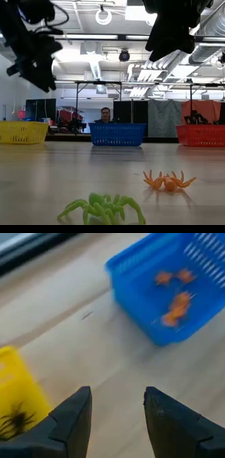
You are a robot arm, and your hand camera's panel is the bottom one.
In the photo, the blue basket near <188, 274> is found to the right of the gripper.
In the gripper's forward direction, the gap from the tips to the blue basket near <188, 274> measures 221 millimetres.
